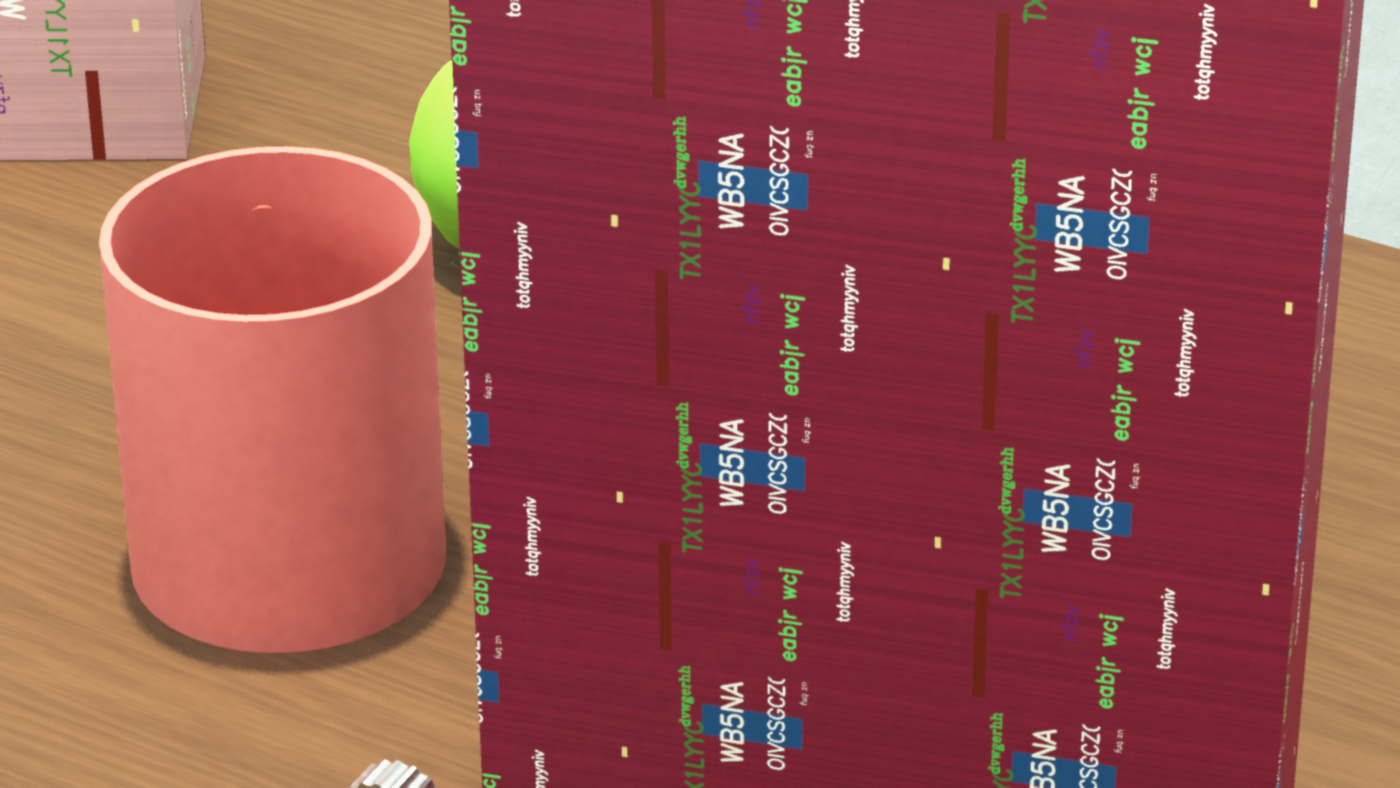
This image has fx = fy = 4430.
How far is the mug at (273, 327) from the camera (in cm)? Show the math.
True size ≈ 14.4 cm
Edge pixels: (257, 148), (304, 650)
Size in pixels = √((304 − 257)² + (650 − 148)²) = 504 px
Depth = focal length × true size / size in pixels = 4430 × 14.4 / 504 = 126.6 cm
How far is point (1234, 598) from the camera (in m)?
1.06
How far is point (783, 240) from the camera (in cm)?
103.2
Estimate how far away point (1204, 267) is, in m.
1.01
